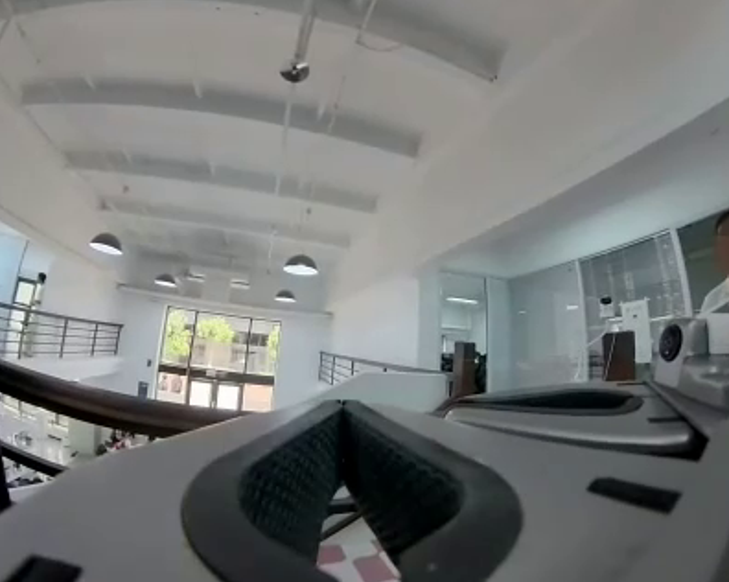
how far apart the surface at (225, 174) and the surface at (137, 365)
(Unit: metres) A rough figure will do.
Around 5.0 m

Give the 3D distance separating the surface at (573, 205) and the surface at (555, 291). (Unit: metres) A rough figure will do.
Around 2.2 m

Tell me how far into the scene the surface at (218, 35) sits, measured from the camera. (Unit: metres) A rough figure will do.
Around 1.8 m

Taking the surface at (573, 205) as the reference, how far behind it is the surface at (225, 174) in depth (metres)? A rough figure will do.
Around 2.1 m

